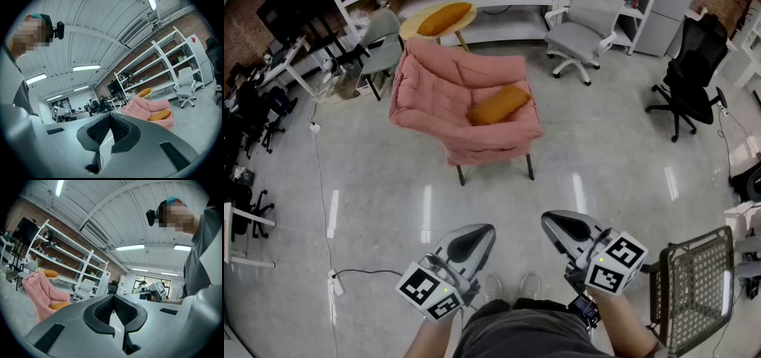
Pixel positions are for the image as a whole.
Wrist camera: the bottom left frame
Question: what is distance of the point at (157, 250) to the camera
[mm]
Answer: 1831 millimeters from the camera.

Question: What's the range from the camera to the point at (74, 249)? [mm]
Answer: Roughly 1981 millimeters.

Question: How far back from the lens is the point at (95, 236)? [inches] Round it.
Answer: I'd estimate 81 inches.

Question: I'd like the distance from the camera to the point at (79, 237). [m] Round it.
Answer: 2.05 meters, roughly.

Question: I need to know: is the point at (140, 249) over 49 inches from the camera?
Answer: Yes

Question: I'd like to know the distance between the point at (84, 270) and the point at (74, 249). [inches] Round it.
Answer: It comes to 43 inches.

